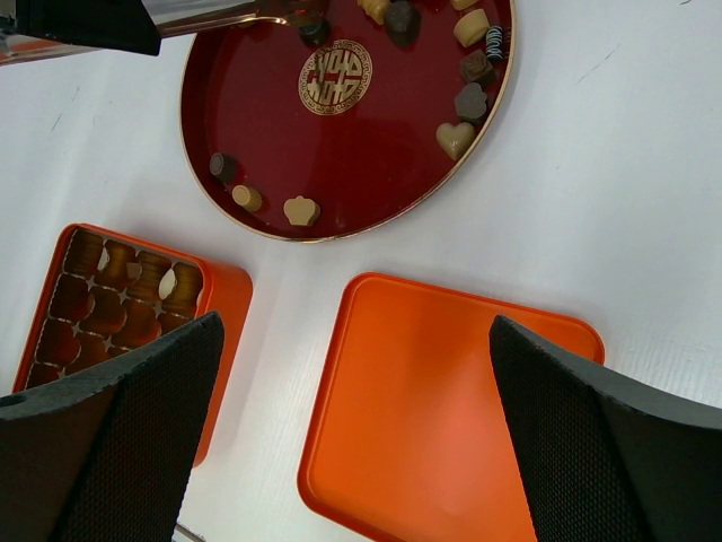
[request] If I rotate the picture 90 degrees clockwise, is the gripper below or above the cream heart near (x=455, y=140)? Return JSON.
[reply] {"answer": "above"}
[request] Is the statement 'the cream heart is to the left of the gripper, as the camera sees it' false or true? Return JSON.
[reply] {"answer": "false"}
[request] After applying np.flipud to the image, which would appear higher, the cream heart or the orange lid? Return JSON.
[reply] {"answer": "the orange lid"}
